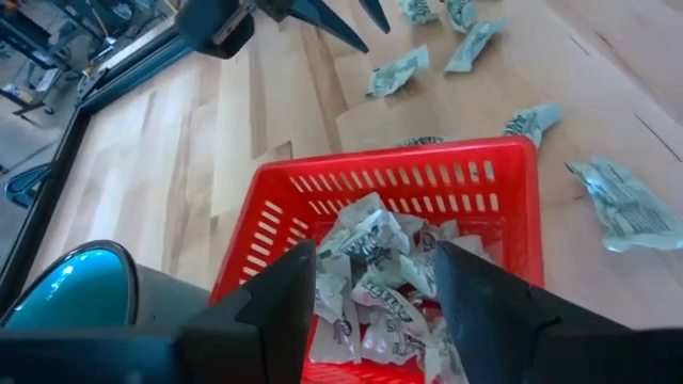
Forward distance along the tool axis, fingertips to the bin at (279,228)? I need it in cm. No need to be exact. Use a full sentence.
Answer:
Measured along the approach axis, the fingertips are short of the bin at (279,228) by 10 cm.
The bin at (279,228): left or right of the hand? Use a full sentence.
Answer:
In the photo, the bin at (279,228) is found to the left of the gripper.
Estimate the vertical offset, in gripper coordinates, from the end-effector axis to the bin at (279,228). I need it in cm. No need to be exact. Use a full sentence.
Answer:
The TCP, moving up or down in the gripper frame to center on the bin at (279,228), needs to go 4 cm down.
